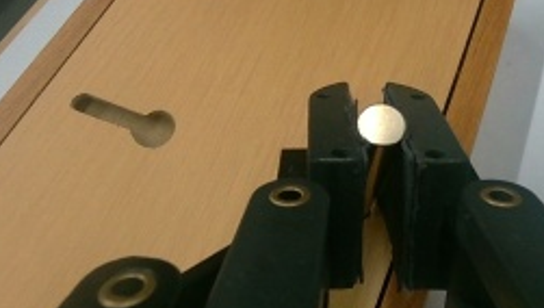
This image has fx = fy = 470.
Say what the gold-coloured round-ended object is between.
The black gripper's two jaws.
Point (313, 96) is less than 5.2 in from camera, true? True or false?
true
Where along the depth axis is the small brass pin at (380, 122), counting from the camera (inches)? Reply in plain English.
About 3.6 in from the camera.
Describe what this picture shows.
A black gripper holds a small, round-ended, gold-coloured object between its jaws over a light wooden board that has a keyhole-shaped recess in it.
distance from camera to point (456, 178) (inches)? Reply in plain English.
Its depth is about 3.0 in.
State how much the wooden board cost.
Can't tell from the photo.
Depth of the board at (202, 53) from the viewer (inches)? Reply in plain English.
Close to 5.1 in.
